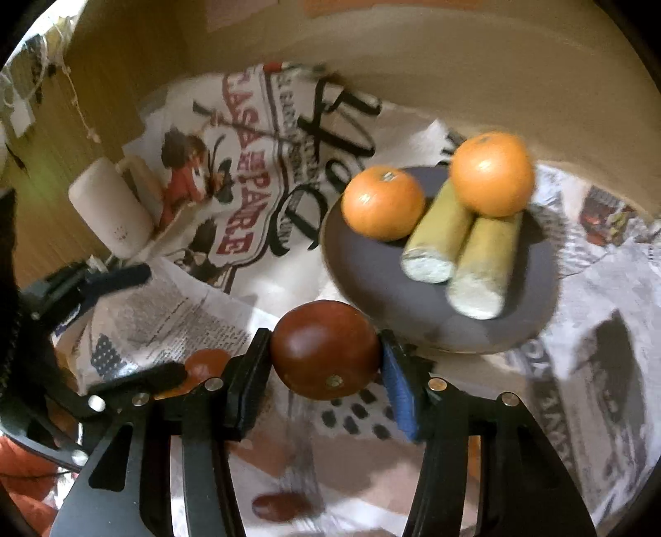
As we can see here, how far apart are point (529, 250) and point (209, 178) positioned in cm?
35.3

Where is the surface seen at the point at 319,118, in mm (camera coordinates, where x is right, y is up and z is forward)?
(-4, 150, 214)

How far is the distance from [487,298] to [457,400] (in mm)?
85

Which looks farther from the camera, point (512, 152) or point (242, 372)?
point (512, 152)

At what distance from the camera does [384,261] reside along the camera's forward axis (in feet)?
0.610

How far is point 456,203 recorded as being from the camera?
16.8 centimetres

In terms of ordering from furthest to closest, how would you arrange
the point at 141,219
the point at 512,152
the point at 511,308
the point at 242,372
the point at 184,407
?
the point at 141,219, the point at 511,308, the point at 512,152, the point at 242,372, the point at 184,407

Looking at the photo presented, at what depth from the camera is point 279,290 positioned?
7.78 inches

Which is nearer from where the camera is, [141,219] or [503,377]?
[503,377]

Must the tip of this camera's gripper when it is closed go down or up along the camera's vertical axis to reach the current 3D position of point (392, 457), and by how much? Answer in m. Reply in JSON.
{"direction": "down", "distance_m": 0.063}

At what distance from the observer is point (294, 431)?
0.423 feet

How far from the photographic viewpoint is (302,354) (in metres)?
0.098

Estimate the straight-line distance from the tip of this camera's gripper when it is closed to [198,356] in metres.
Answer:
0.074

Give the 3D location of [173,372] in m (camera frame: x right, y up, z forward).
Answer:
(-0.068, -0.045, 0.095)

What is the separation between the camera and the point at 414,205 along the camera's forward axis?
168mm

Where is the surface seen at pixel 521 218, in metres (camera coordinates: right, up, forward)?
(0.164, 0.046, 0.161)

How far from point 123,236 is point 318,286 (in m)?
0.291

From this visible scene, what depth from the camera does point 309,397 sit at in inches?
4.17

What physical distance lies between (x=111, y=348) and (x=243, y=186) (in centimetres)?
23.2

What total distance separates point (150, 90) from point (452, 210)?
1.557ft

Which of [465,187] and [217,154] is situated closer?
[465,187]

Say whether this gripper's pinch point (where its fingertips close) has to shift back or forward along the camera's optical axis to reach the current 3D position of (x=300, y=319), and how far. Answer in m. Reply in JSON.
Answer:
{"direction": "back", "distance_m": 0.024}

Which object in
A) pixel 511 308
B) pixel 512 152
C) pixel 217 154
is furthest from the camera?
pixel 217 154

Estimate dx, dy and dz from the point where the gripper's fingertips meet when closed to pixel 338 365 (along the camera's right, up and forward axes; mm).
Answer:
(5, 1, -34)

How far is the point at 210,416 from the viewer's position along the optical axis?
60 mm

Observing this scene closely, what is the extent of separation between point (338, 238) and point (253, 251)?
0.282 ft

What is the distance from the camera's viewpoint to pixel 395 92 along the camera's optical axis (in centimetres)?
23.9
